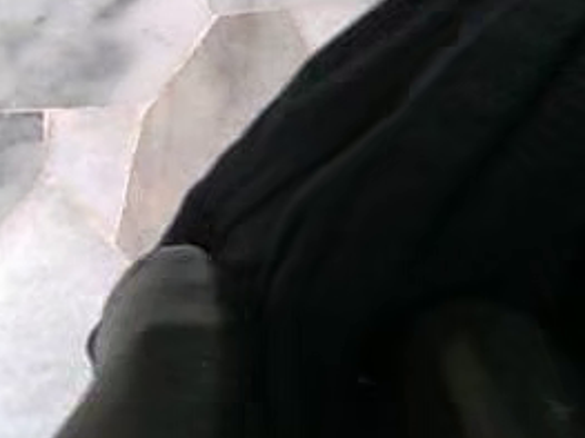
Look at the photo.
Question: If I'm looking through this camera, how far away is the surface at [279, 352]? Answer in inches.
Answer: 3.3

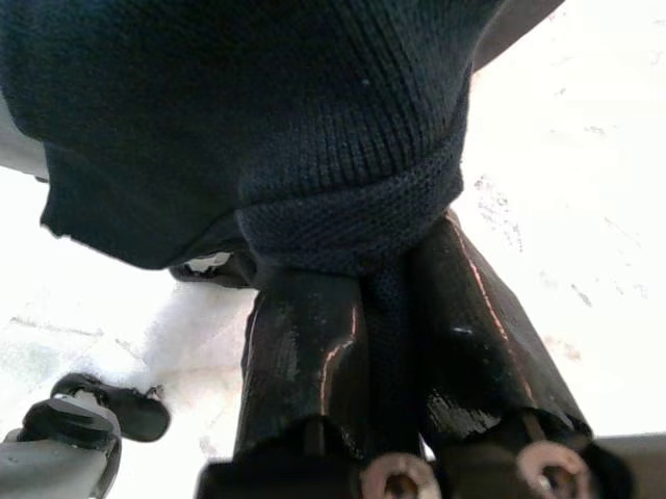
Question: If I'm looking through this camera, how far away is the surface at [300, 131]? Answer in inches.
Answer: 2.5

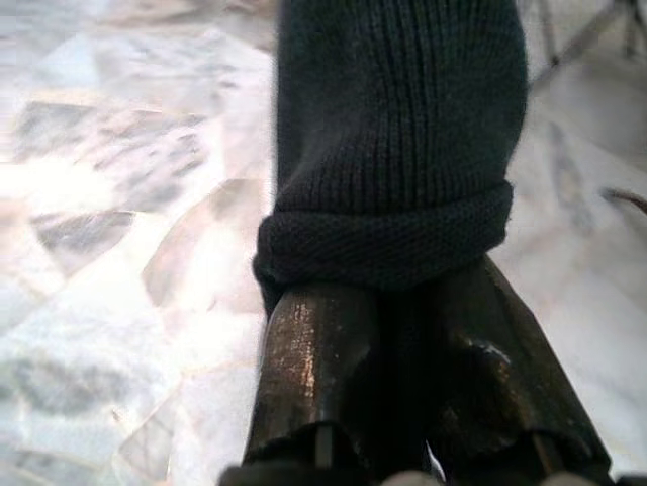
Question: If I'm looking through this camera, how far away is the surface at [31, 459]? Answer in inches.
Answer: 26.6

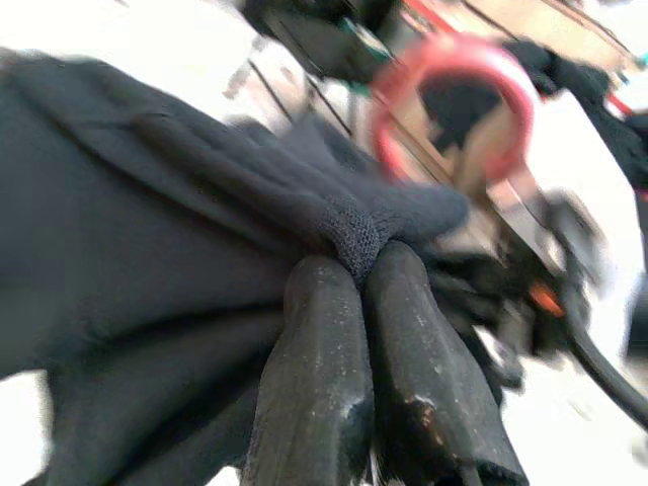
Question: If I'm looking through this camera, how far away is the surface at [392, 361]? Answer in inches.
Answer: 2.1

